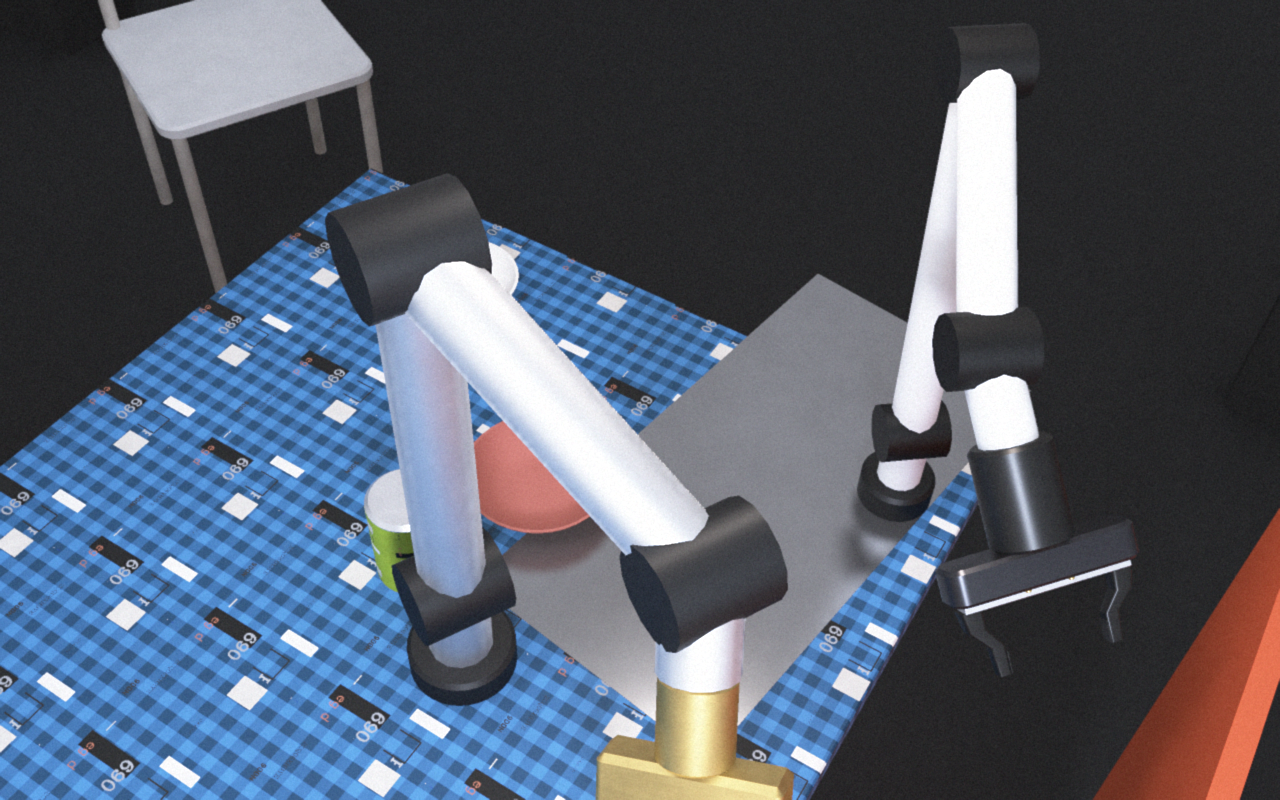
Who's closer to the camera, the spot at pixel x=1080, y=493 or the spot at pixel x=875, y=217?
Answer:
The spot at pixel x=1080, y=493.
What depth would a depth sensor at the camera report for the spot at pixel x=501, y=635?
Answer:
About 120 cm.
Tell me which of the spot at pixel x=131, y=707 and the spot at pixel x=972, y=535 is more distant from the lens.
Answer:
The spot at pixel x=972, y=535.
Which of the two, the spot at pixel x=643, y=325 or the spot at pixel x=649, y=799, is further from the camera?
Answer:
The spot at pixel x=643, y=325.
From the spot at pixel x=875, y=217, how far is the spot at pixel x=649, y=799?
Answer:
About 237 cm.
